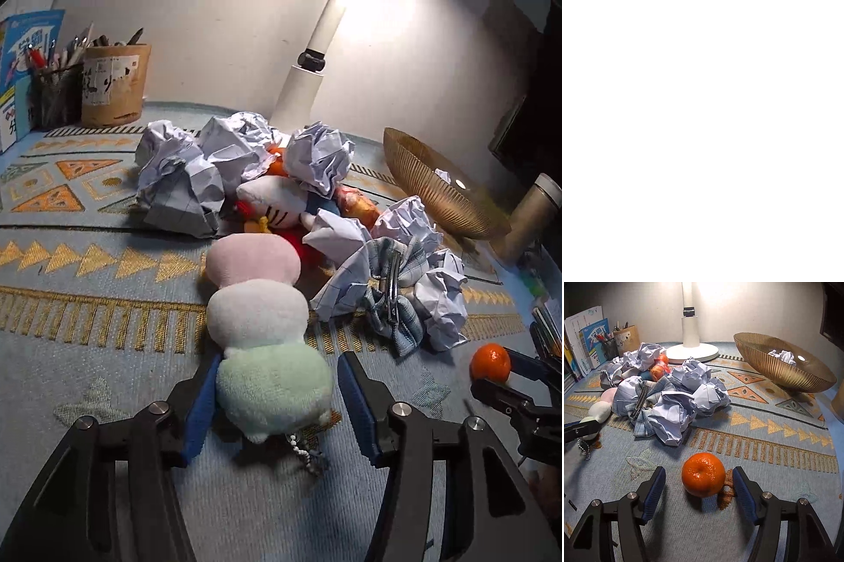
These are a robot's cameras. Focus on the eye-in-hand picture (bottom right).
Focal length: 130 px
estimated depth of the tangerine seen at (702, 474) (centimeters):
9.6
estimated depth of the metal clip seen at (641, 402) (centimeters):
16.8
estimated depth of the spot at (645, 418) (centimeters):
16.2
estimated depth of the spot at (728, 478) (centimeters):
12.7
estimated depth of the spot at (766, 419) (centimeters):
18.3
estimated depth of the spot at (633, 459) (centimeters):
14.1
